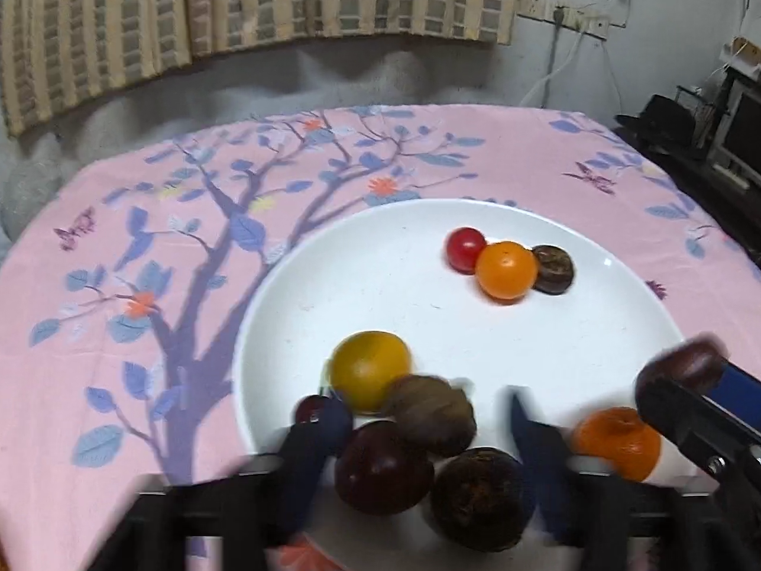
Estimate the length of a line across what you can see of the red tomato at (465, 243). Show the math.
Actual size: about 3.0 cm
Edges: (454, 268), (473, 228)
Size in pixels = sqrt((473 - 454)^2 + (268 - 228)^2) = 44 px
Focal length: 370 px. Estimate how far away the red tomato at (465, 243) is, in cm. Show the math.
Depth = focal length * actual size / size in pixels = 370 * 3.0 / 44 = 25.2 cm
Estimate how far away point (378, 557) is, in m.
0.112
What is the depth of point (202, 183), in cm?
31.1
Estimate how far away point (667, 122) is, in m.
0.829
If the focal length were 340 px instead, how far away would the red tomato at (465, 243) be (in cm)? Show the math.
Depth = focal length * actual size / size in pixels = 340 * 3.0 / 44 = 23.2 cm
